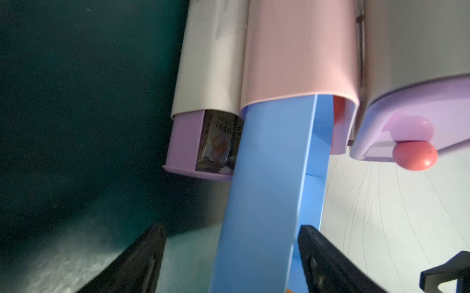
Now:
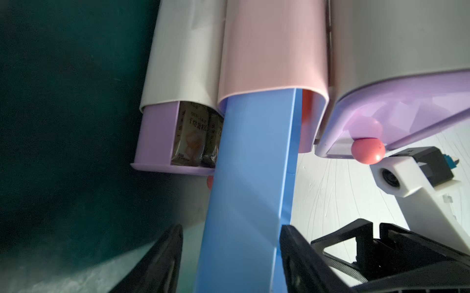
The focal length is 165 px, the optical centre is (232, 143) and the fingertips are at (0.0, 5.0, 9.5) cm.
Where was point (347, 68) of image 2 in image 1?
[380, 70]
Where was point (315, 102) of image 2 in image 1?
[347, 103]
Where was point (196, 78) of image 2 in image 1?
[220, 86]
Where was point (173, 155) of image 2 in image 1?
[199, 158]
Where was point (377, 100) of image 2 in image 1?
[420, 101]
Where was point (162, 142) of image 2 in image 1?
[188, 147]
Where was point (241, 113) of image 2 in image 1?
[260, 120]
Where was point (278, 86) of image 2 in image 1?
[299, 93]
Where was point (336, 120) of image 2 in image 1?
[370, 123]
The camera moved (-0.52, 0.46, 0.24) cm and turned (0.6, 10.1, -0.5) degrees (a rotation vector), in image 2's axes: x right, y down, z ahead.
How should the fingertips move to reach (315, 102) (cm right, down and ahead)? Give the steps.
In image 1: (347, 103)
Lens distortion: small
Without the rotation = (347, 103) rotated by (-0.6, -10.1, 0.5) degrees = (308, 109)
Shift in x = 308 - 315 = -7 px, too small to triangulate
Depth ≈ 10.7 cm
Right of the camera ≈ 5.4 cm
Down from the camera ≈ -2.5 cm
Offset = (right, down, depth) - fingertips = (5.4, -2.5, 10.7) - (0.0, 5.0, 9.5) = (5.4, -7.5, 1.2) cm
Between the fingers? no
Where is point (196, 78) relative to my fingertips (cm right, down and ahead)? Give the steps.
In image 1: (220, 86)
Lens distortion: small
Without the rotation = (220, 86) rotated by (-0.6, -10.1, 0.5) degrees = (191, 86)
Shift in y = 86 - 78 = 8 px, too small to triangulate
Depth ≈ 11.3 cm
Right of the camera ≈ -2.5 cm
Down from the camera ≈ -4.2 cm
Offset = (right, down, depth) - fingertips = (-2.5, -4.2, 11.3) - (0.0, 5.0, 9.5) = (-2.5, -9.2, 1.8) cm
Between the fingers? no
